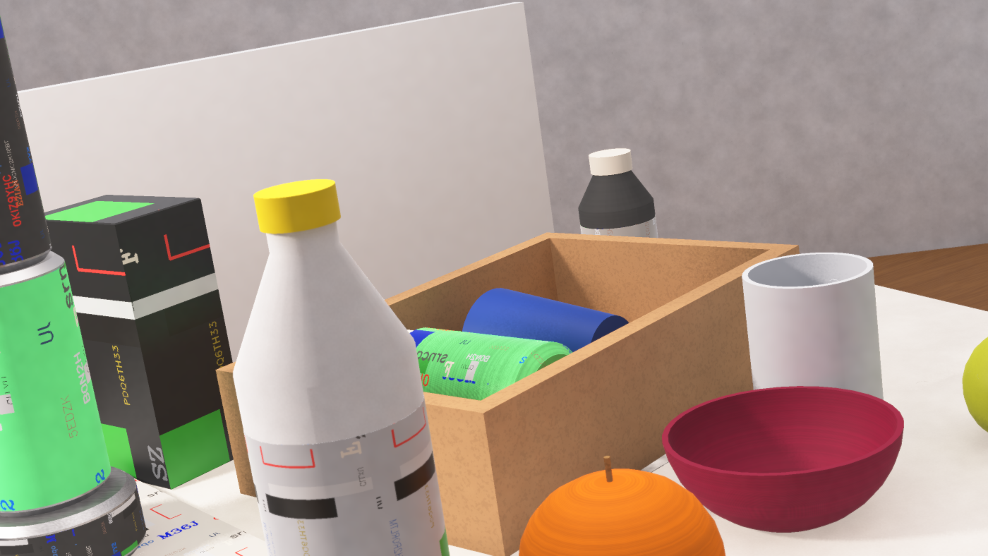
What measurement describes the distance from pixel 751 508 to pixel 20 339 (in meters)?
0.35

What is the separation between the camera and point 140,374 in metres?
0.83

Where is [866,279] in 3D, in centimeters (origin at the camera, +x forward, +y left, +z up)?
(74.0, -19.1, -0.1)

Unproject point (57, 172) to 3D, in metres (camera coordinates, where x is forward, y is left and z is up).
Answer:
(1.255, 0.379, 0.092)

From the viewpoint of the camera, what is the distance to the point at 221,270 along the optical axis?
4.386 ft

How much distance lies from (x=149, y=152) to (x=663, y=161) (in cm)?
215.4

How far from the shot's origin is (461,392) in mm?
798

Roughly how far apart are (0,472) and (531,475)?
260 mm

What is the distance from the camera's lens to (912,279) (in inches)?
123.28

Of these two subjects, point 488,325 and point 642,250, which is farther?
point 642,250

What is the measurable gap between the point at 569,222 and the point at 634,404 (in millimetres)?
2613

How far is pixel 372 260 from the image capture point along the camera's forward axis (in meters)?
1.41

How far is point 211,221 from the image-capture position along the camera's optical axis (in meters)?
1.32

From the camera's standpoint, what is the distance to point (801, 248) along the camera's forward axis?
335.2 centimetres

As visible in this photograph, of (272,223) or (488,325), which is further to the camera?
(488,325)

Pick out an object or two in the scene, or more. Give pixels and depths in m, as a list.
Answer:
- bottle (332, 396): 0.511 m
- mug (814, 322): 0.734 m

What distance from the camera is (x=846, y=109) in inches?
128.45
